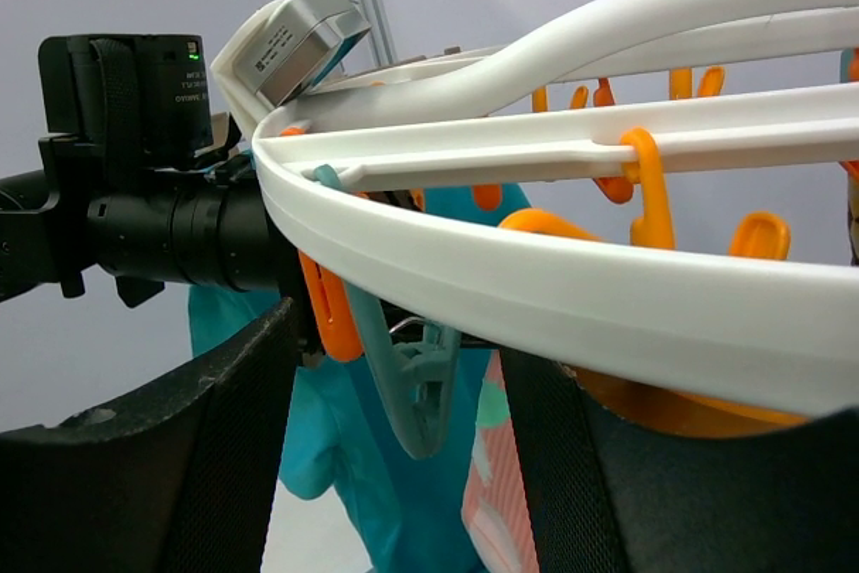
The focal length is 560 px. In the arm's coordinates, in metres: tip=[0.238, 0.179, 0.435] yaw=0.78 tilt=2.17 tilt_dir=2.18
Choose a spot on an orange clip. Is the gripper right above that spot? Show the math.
Orange clip: at (653, 229)
Where the gripper would land: (396, 314)
Offset right in the image ~ 0.058 m
Offset up in the image ~ -0.031 m (as if seen from straight overhead; perspective puts the point's pixel above the landing spot)
Image right, in the arm's axes = (cos(yaw), sin(yaw)) = (cos(0.78), sin(0.78)) = (0.711, 0.703)
Image up, in the arm's axes = (-sin(yaw), cos(yaw)) = (-0.703, 0.711)
Move = offset right * image right + offset up * image up = 0.058 * (0.711, 0.703) + (-0.031) * (-0.703, 0.711) = (0.063, 0.019) m
Target = tip + move = (0.238, 0.179) + (0.063, 0.019) = (0.301, 0.198) m
Distance to move = sqrt(0.063**2 + 0.019**2) = 0.066 m
Lined up (within 0.02 m)? 0.066 >= 0.02, so no
